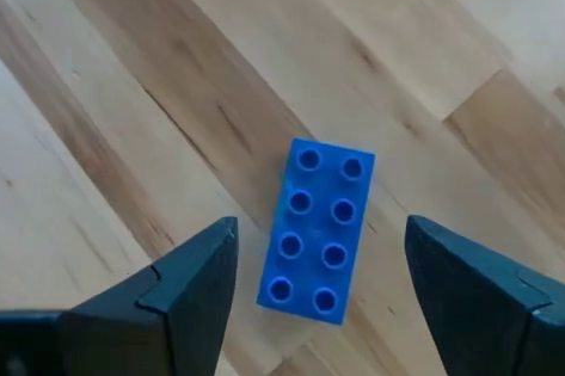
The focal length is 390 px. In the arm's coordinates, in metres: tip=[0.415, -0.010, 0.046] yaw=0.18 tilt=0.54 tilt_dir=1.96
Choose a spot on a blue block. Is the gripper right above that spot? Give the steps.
Blue block: pixel (317, 230)
Going straight down, the gripper lands at: (330, 231)
Gap right in the picture ≈ -0.004 m
Gap up in the picture ≈ 0.000 m
Picture right, in the arm's axes = (cos(yaw), sin(yaw)) = (cos(0.18), sin(0.18)) = (0.984, 0.179)
Picture up, in the arm's axes = (-sin(yaw), cos(yaw)) = (-0.179, 0.984)
Move = gap right * picture right + gap up * picture up = -0.004 * (0.984, 0.179) + 0.000 * (-0.179, 0.984) = (-0.004, -0.001) m
Target = tip + move = (0.415, -0.010) + (-0.004, -0.001) = (0.411, -0.011) m
Length of the move = sqrt((-0.004)^2 + (-0.001)^2) = 0.004 m
Lined up (within 0.02 m)? 0.004 < 0.02, so yes
